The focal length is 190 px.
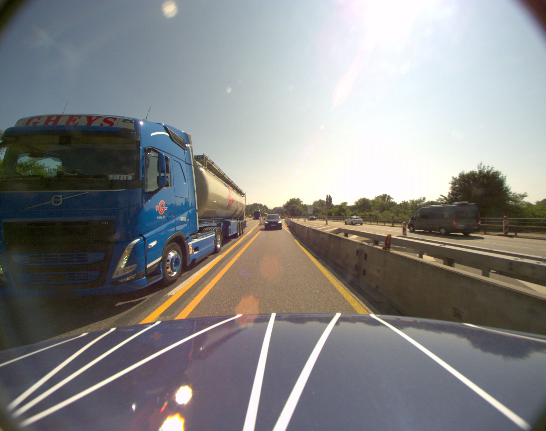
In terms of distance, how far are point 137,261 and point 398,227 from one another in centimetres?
3014

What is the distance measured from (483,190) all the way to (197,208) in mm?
28178

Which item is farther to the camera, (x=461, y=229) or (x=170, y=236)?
(x=461, y=229)

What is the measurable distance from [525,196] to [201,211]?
28203 millimetres

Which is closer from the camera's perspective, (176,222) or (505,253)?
(176,222)

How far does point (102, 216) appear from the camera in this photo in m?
3.14

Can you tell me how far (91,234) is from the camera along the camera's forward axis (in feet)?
10.3

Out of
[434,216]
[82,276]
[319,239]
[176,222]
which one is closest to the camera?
[82,276]

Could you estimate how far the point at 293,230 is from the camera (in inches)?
735

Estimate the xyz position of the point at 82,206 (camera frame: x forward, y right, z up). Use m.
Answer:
(3.14, -3.14, 0.18)

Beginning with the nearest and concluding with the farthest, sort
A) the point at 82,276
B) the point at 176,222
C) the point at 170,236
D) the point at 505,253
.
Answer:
the point at 82,276 → the point at 170,236 → the point at 176,222 → the point at 505,253

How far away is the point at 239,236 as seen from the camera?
13979 millimetres

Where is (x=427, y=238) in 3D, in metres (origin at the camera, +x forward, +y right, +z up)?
(14.94, 11.91, -1.59)

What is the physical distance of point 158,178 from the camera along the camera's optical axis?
3561mm

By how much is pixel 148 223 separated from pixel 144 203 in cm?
37

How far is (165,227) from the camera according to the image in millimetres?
4122

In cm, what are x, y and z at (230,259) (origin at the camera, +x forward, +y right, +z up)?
(742, -168, -162)

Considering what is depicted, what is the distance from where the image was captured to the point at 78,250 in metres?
3.18

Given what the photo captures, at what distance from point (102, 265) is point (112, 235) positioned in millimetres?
541

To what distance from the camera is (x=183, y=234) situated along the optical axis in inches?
192

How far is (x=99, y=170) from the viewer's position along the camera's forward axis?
5054 mm

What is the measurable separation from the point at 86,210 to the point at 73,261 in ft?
2.83
